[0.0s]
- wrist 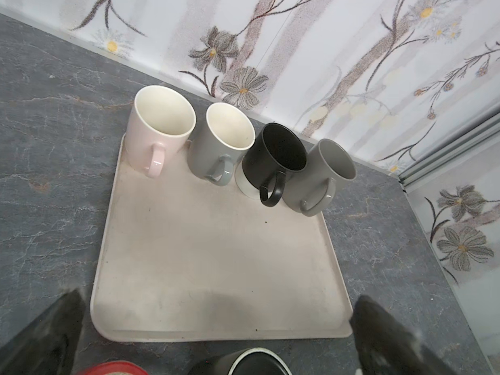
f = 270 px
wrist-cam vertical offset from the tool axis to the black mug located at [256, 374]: 16.9 cm down
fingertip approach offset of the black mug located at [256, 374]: 6.1 cm
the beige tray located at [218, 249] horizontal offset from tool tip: 0.7 cm to the right
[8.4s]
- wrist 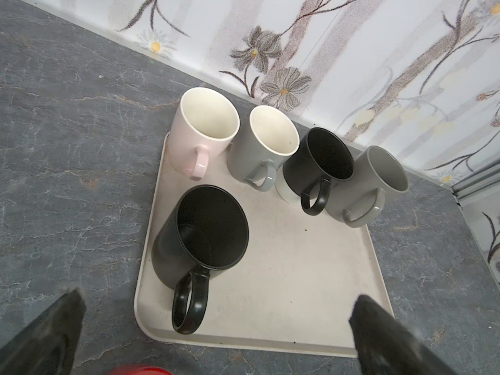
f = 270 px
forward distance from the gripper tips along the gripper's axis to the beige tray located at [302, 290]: 18.6 cm
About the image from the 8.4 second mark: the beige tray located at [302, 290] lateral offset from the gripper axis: 12.0 cm to the right
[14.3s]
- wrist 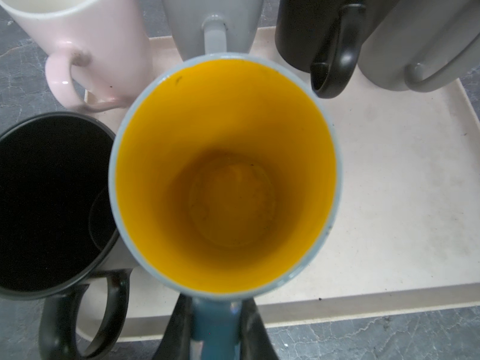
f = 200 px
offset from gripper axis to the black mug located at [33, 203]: 10.7 cm to the left, 2.2 cm up
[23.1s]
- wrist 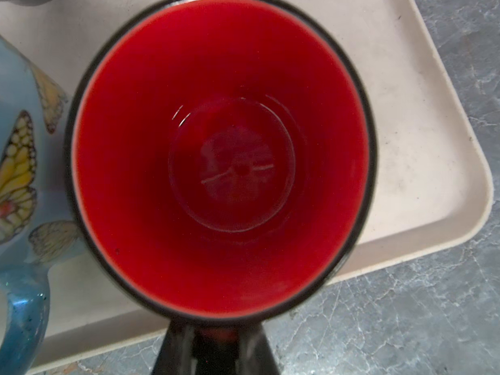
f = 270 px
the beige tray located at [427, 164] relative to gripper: 12.2 cm to the right, 1.2 cm up, 7.3 cm forward
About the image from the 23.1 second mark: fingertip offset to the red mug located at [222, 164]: 0.4 cm to the right, 2.1 cm up, 5.8 cm forward
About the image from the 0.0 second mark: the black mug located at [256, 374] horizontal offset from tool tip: 3.5 cm to the right
